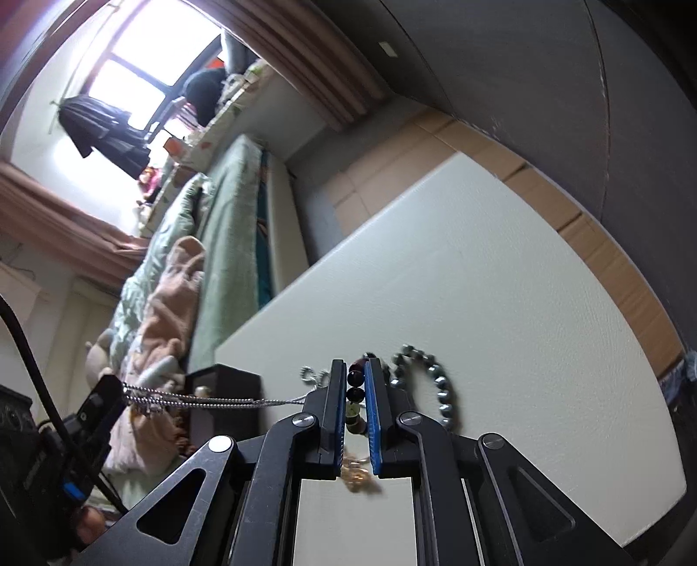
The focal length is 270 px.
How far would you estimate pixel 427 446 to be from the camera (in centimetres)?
6.3

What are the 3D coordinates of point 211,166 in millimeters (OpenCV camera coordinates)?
(-860, -813, 1327)

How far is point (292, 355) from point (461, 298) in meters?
0.180

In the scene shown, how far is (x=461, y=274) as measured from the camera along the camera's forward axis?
7.56 inches

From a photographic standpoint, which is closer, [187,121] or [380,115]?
[380,115]

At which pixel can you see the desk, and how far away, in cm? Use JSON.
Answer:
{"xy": [501, 283], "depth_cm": 16.8}

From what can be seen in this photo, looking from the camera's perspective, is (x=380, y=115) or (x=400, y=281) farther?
(x=380, y=115)

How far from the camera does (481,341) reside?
165 millimetres

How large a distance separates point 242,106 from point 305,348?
157.9cm

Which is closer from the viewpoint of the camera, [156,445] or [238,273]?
[156,445]

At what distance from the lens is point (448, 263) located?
20.3 cm

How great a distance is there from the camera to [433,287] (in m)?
0.204

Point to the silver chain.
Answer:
(196, 401)

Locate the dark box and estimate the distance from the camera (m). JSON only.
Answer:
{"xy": [227, 392], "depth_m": 0.249}

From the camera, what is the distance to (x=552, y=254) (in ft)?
0.483

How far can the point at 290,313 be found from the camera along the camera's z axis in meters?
0.303

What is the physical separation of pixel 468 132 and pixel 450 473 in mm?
1118

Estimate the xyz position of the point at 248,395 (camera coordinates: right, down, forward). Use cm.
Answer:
(-11.6, 10.7, 27.2)

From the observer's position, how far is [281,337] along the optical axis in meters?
0.297

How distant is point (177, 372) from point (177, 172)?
1.524 metres
